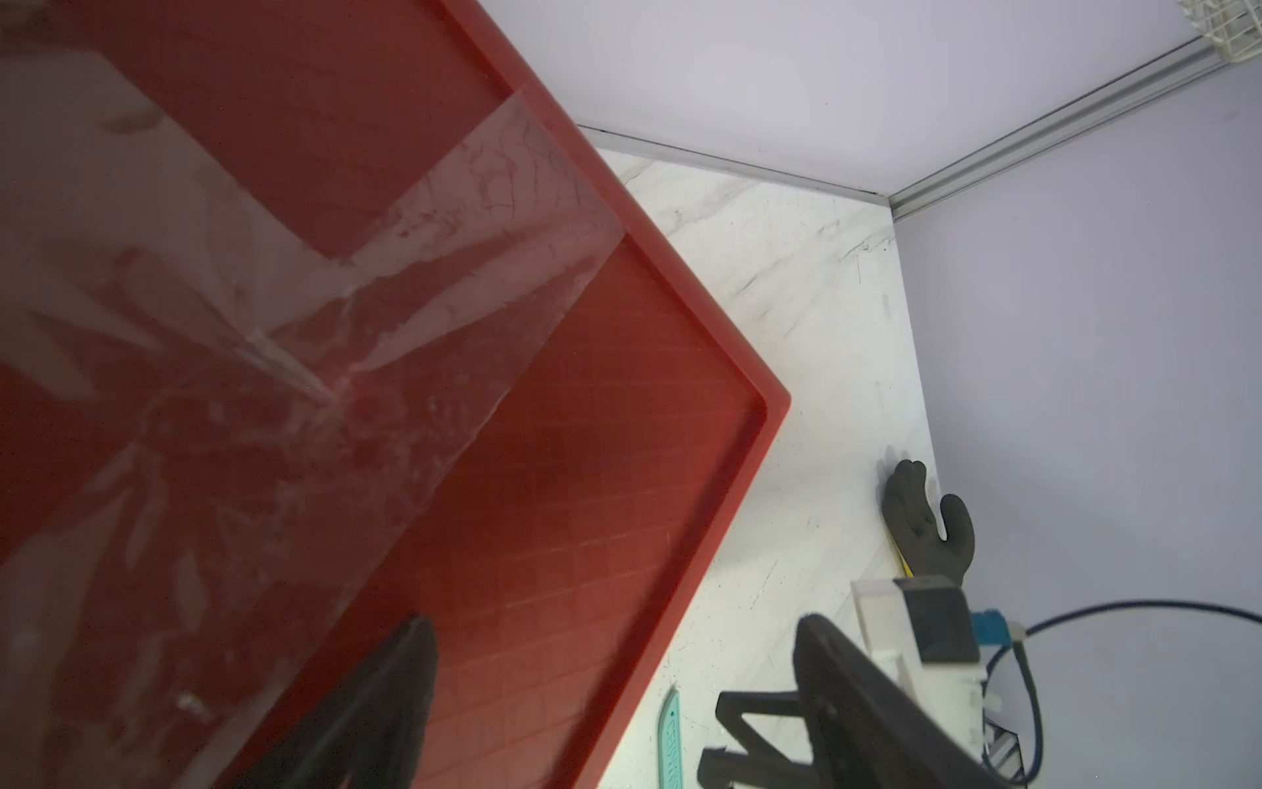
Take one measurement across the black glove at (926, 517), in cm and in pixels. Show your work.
True size ≈ 16.5 cm
Opposite edges: (899, 462), (959, 583)
Size in the image = √((959 - 899)² + (583 - 462)²) = 135 px
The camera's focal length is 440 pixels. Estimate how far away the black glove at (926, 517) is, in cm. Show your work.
Depth = focal length × true size / size in the image = 440 × 16.5 / 135 = 53.8 cm
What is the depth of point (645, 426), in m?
0.13
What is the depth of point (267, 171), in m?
0.09
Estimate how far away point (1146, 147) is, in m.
0.47
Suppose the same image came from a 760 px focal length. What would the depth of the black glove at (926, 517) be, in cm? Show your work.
Depth = focal length × true size / size in the image = 760 × 16.5 / 135 = 92.9 cm
